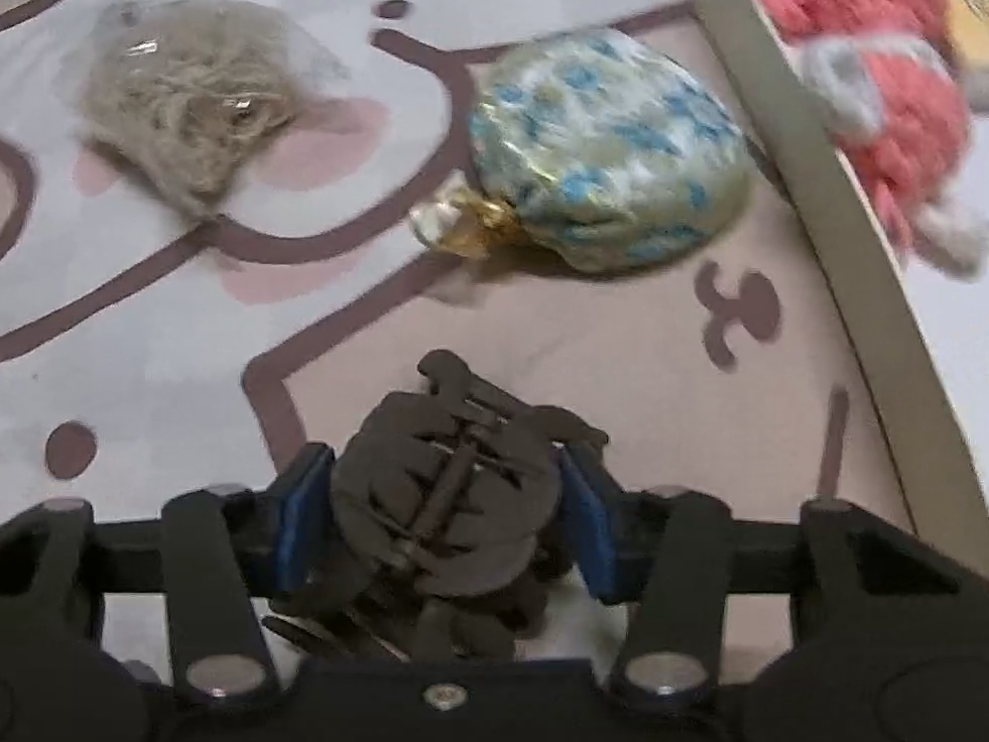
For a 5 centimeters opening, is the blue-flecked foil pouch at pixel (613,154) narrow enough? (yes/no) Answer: no
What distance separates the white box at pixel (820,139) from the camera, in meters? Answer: around 0.192 meters
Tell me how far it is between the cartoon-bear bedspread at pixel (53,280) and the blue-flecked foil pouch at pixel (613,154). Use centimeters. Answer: around 19.9 centimeters
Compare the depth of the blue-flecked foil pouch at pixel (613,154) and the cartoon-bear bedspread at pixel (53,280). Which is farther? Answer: the cartoon-bear bedspread
